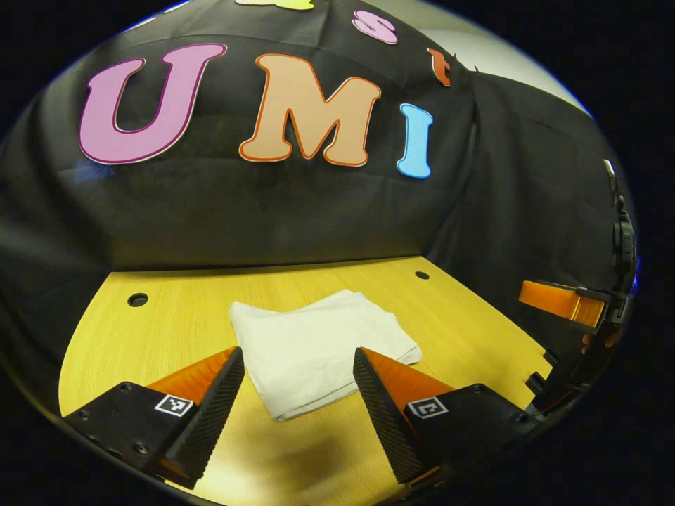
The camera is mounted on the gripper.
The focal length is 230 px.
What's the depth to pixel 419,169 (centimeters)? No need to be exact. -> 58 centimeters
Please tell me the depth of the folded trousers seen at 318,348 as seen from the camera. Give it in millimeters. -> 333 millimeters
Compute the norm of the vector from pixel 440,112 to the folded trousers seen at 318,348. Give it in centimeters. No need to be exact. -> 77 centimeters
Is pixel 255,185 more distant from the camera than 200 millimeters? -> Yes
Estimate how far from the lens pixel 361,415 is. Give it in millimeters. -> 264 millimeters
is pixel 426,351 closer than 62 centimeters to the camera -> Yes
